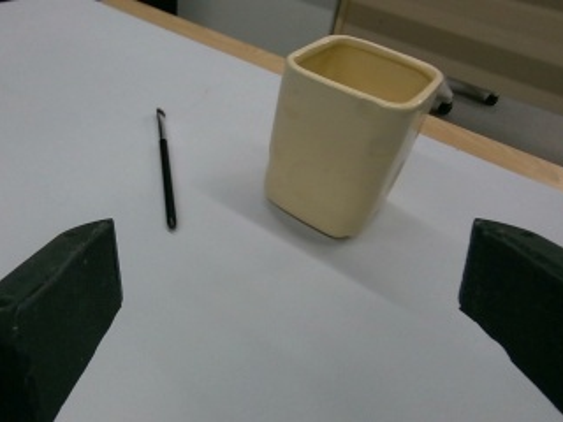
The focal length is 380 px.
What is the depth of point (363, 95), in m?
0.198
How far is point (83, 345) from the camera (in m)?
0.075
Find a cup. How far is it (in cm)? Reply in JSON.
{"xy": [350, 132], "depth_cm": 21.0}
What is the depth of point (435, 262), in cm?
26.6
